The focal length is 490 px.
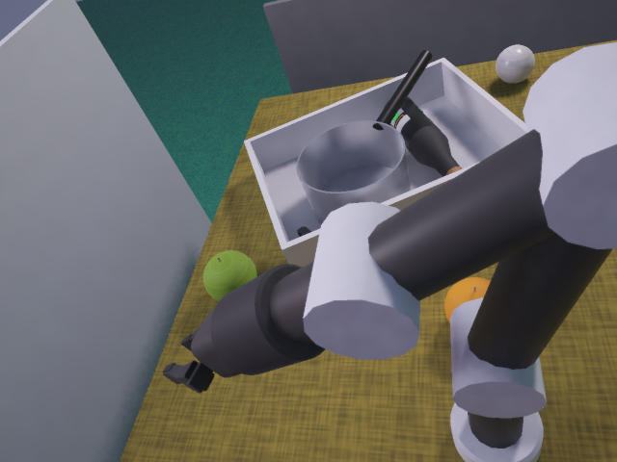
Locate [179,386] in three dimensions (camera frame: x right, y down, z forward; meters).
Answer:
(-0.176, 0.213, 0.664)

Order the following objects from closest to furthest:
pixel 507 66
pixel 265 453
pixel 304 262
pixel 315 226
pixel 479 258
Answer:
pixel 479 258 < pixel 265 453 < pixel 304 262 < pixel 315 226 < pixel 507 66

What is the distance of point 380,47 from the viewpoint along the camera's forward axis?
4.112ft

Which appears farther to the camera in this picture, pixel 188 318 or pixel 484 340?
pixel 188 318

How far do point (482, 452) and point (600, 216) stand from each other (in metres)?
0.343

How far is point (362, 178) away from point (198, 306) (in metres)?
0.347

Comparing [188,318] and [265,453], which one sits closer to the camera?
[265,453]

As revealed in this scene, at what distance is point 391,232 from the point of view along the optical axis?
26.9 centimetres

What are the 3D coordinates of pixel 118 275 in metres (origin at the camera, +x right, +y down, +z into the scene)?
(-0.432, 0.102, 1.103)

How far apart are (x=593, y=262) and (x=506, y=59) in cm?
72.0

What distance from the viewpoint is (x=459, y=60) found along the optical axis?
1.245 metres

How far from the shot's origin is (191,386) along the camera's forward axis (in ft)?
1.341

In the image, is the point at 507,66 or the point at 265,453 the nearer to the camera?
the point at 265,453

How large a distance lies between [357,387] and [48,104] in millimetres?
801

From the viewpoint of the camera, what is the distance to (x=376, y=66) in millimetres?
1295

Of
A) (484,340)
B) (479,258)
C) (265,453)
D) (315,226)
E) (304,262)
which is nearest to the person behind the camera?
(479,258)

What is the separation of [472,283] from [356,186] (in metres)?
0.313

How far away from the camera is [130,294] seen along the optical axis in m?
1.139

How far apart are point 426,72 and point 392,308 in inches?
29.23

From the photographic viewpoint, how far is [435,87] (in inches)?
36.24

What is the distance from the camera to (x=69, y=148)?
0.993 m

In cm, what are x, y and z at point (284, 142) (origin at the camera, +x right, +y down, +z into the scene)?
(-4.4, -16.5, 90.9)

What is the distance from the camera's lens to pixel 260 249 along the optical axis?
798mm
